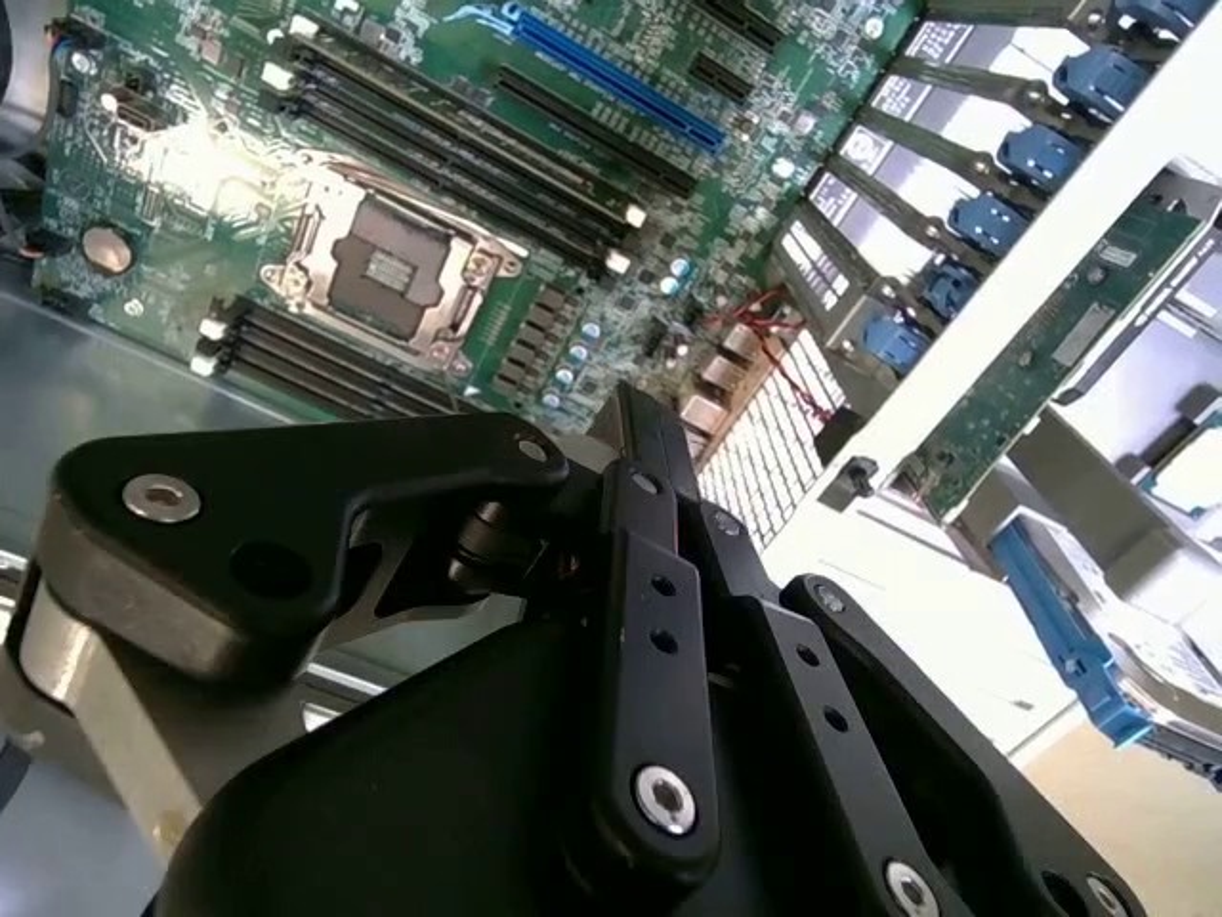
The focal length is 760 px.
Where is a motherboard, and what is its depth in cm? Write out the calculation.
Position in the image: (516, 205)
Opposite edges: (44, 215), (785, 215)
Size in pixels = 785 - 44 = 741 px
Real size ≈ 32.2 cm
Depth = focal length * real size / size in pixels = 760 * 32.2 / 741 = 33.0 cm
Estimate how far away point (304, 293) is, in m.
0.340
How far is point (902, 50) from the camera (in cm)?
28.9
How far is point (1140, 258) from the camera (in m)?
0.289
